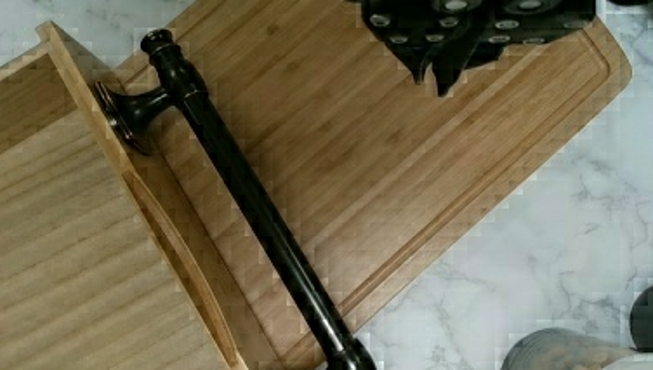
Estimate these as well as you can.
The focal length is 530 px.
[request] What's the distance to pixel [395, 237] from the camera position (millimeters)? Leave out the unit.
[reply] 438
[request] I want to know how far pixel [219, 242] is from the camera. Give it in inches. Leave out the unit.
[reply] 17.2
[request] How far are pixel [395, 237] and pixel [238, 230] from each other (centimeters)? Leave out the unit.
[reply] 12.8
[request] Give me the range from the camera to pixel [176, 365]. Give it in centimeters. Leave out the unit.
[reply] 42.0
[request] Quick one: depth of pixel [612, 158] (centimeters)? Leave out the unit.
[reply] 45.1
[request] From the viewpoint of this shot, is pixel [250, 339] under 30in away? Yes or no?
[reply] yes
